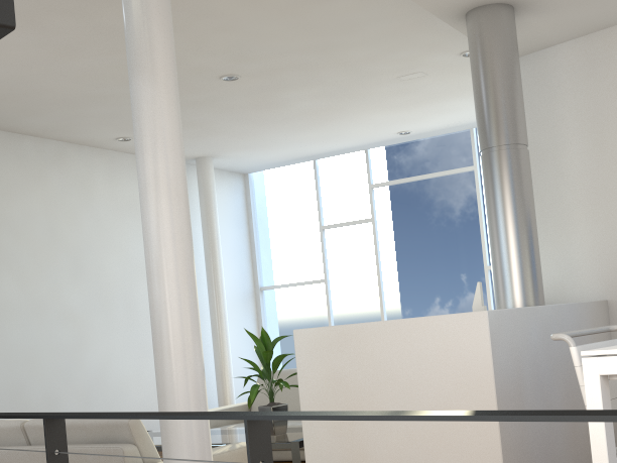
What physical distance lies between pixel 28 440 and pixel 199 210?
4240 mm

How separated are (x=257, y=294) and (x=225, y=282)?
49cm

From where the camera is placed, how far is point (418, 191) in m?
7.87

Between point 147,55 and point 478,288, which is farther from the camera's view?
point 478,288

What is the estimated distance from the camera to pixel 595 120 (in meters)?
4.56

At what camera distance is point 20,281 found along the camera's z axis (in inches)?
245

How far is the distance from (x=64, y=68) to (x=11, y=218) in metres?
1.59

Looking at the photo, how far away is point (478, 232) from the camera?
298 inches

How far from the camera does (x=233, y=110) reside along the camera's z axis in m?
6.30

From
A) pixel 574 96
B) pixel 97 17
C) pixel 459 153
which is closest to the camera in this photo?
pixel 97 17

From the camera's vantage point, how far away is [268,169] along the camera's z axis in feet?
28.5

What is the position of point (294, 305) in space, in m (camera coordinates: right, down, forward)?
(-0.13, 0.70, 8.46)

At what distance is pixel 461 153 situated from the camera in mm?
7685

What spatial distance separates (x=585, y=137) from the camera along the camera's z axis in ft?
15.1

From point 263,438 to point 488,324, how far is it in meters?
1.59

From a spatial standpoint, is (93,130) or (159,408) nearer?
(159,408)

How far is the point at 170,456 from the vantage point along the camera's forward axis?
2628 millimetres

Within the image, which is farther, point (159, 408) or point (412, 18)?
point (412, 18)

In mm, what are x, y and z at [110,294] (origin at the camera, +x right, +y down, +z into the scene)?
(-1528, 486, 6946)

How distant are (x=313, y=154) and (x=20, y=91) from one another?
10.6ft

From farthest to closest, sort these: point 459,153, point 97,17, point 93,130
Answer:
point 459,153 → point 93,130 → point 97,17

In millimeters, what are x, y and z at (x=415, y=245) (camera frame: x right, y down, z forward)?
(946, 125, 7856)

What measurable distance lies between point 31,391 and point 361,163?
3565 millimetres
